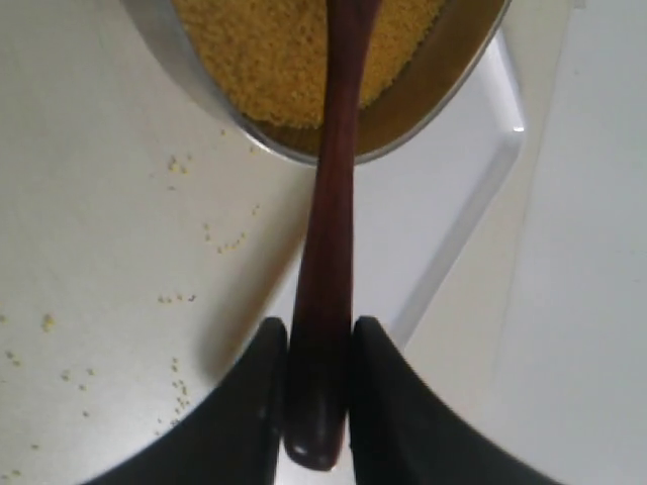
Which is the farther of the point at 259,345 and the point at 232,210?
the point at 232,210

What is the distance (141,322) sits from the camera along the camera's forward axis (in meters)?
0.197

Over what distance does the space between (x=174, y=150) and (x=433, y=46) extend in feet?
0.314

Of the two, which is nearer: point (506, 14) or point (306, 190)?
point (306, 190)

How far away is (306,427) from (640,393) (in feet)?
1.836

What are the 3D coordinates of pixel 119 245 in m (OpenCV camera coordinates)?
(-0.070, 0.008, 0.174)

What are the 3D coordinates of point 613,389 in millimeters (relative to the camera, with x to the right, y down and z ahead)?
(320, 184, 552)

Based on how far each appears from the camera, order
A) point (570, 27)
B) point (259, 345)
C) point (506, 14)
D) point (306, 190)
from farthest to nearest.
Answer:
point (570, 27), point (506, 14), point (306, 190), point (259, 345)

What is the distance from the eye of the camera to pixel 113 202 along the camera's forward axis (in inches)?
6.50

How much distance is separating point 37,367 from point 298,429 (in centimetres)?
11.7

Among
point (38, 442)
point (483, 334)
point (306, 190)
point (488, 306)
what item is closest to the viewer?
point (38, 442)

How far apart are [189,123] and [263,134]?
7.4 cm

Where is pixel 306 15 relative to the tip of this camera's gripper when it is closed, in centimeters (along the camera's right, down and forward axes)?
(-0.3, -8.6, 1.1)

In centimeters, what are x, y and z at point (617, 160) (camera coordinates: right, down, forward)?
(24.2, -5.0, 41.2)

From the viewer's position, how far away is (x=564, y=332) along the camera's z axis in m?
0.562

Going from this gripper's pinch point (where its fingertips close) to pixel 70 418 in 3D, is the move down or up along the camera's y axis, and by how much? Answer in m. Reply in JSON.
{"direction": "down", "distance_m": 0.043}

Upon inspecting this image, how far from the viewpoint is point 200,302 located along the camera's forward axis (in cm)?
21.7

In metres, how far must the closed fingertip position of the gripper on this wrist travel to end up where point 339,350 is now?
0.016

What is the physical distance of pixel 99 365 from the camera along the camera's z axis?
0.628ft

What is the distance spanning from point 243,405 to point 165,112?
114 millimetres

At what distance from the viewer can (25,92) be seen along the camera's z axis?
5.20 inches

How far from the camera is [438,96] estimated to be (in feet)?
0.551

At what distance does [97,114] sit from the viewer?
14.9cm

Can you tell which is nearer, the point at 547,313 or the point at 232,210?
the point at 232,210

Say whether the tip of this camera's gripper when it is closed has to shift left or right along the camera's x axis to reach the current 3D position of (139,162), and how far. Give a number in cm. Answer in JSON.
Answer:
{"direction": "left", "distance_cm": 6.0}

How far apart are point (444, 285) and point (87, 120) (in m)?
0.346

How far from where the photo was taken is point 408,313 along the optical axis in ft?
1.285
